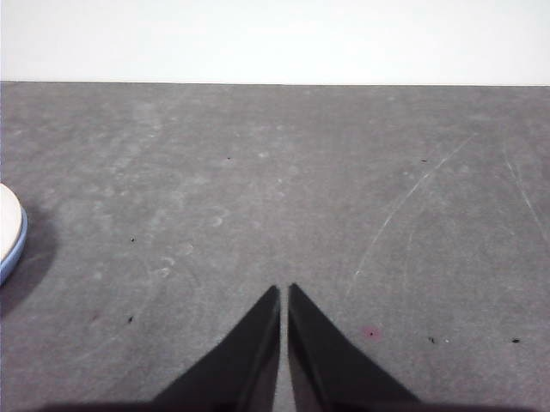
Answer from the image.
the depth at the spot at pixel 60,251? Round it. About 31 centimetres.
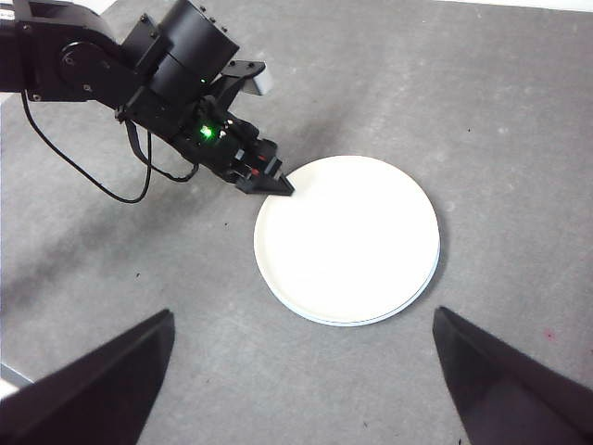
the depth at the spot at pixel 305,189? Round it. About 52 centimetres.
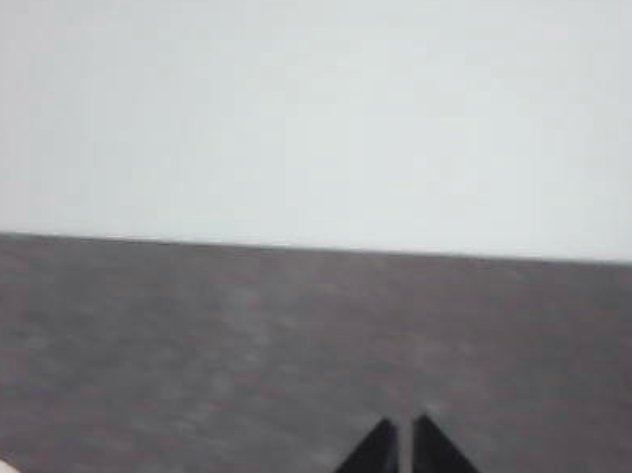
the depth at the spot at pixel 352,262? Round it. About 74 centimetres.
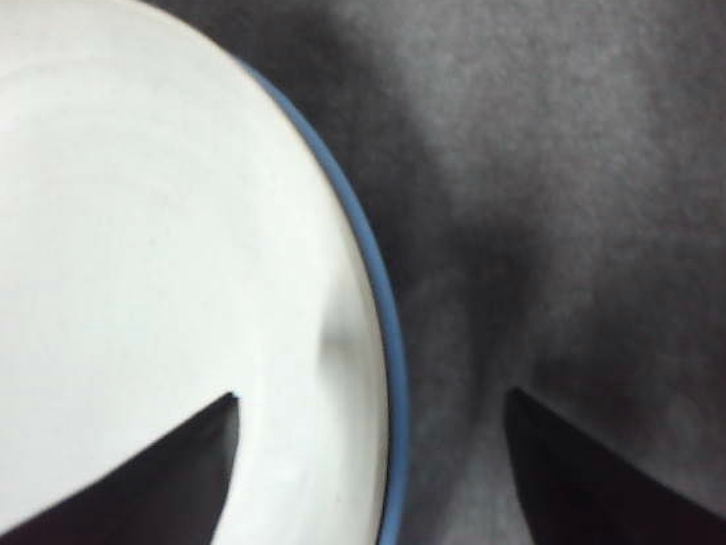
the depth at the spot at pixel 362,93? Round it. About 15 centimetres.
